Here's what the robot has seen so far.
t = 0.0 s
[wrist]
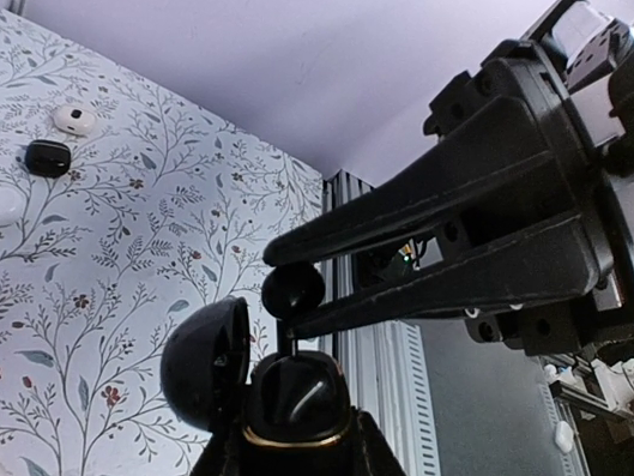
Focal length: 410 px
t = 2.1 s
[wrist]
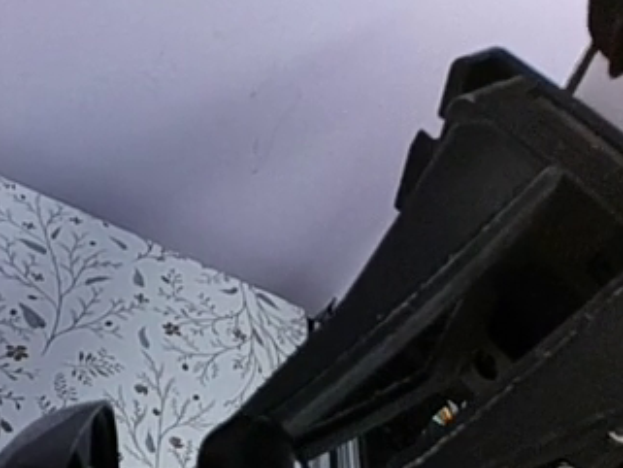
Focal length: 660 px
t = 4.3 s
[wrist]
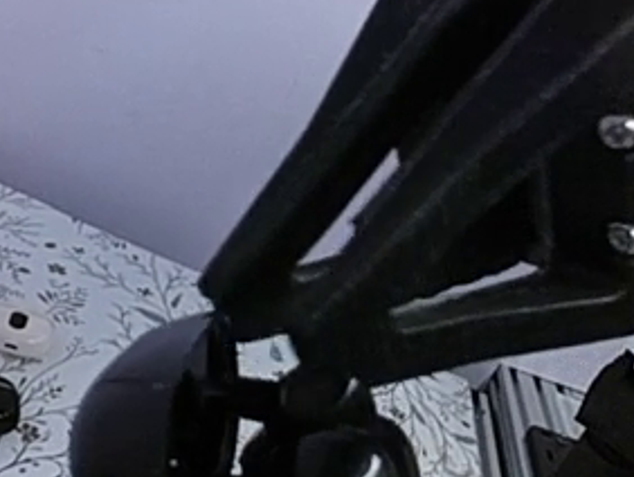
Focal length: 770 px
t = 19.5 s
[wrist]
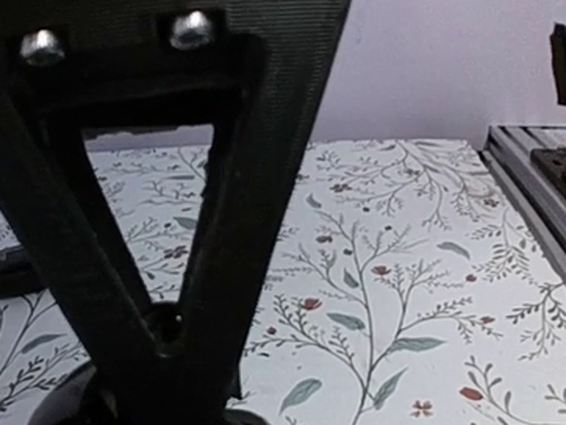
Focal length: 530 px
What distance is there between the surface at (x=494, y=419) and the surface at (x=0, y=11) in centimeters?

22.7

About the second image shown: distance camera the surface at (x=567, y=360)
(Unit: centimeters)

9.6

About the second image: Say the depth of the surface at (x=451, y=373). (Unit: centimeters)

12.9

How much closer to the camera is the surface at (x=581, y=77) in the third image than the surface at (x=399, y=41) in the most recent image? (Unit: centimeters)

48.1

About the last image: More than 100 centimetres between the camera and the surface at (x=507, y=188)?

no

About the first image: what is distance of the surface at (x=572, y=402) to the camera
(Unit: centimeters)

69.2

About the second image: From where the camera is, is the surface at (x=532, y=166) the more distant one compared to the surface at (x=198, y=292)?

no

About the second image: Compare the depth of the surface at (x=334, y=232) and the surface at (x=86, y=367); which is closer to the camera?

surface at (x=86, y=367)

